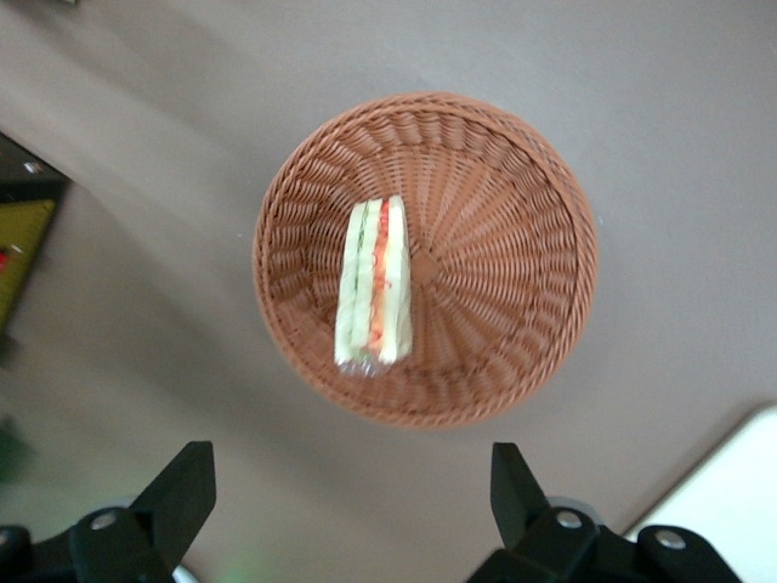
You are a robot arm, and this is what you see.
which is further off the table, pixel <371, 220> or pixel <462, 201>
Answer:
The one that's higher is pixel <371, 220>.
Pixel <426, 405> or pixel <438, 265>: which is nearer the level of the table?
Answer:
The one that's lower is pixel <438, 265>.
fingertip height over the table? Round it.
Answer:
To bring its tips level with the table, the hand must descend 0.31 m.
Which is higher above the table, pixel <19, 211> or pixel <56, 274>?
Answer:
Of pixel <19, 211> and pixel <56, 274>, pixel <19, 211> is higher.
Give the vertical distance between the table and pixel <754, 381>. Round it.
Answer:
Measured up from the table, pixel <754, 381> is at 0.00 m.
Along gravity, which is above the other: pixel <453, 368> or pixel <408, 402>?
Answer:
Of pixel <453, 368> and pixel <408, 402>, pixel <408, 402> is higher.
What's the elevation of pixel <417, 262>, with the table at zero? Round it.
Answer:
Pixel <417, 262> is 0.02 m above the table.
